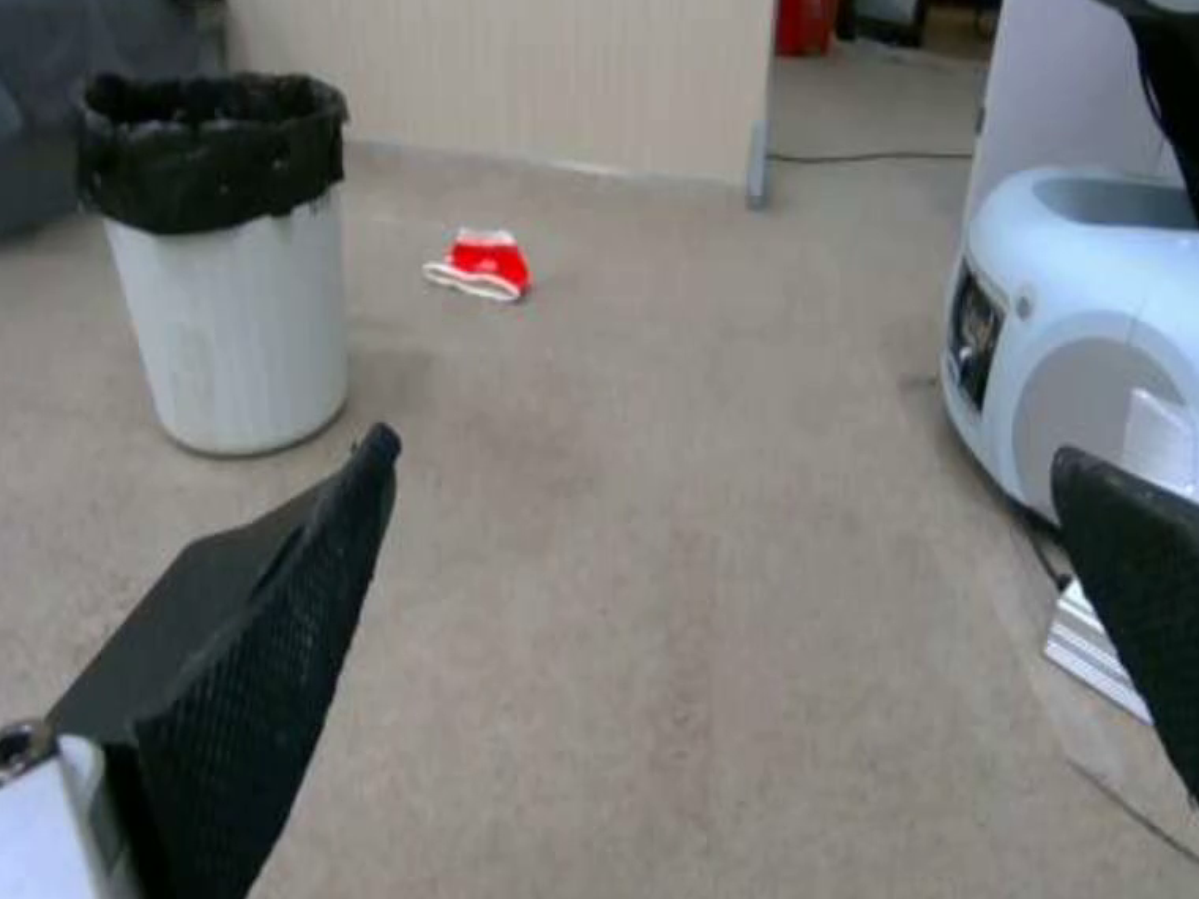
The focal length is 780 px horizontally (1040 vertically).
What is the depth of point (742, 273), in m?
1.305
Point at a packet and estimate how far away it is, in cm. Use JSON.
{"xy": [480, 264], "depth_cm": 113.9}
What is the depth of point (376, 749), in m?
0.533
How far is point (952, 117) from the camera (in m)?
2.673
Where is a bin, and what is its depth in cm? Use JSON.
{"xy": [223, 279], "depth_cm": 71.1}
